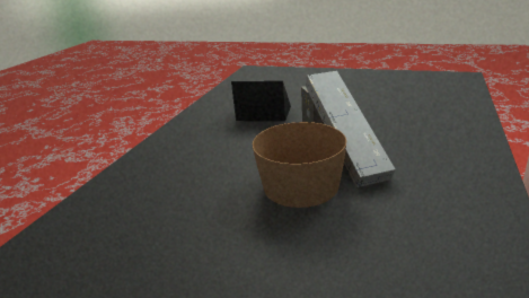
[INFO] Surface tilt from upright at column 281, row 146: 8 deg
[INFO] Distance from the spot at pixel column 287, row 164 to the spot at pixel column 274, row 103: 35cm
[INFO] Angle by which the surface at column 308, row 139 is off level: 82 deg
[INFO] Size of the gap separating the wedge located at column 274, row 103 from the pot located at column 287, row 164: 20cm
